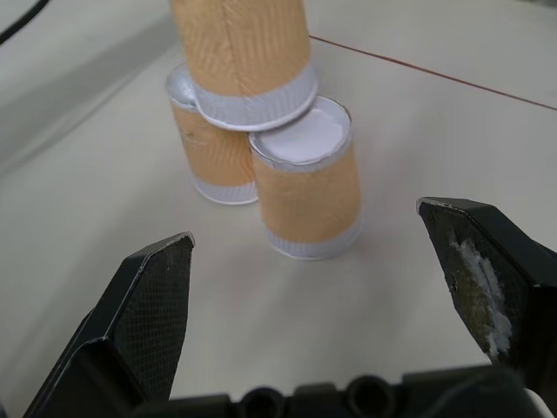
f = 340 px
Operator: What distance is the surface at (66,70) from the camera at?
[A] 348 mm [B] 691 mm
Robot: A
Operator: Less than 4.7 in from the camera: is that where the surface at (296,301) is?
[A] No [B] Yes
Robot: A
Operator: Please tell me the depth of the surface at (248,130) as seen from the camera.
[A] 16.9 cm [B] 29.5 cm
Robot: A
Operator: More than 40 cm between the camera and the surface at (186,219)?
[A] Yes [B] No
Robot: B
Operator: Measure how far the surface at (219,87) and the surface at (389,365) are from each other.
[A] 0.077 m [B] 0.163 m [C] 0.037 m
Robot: B
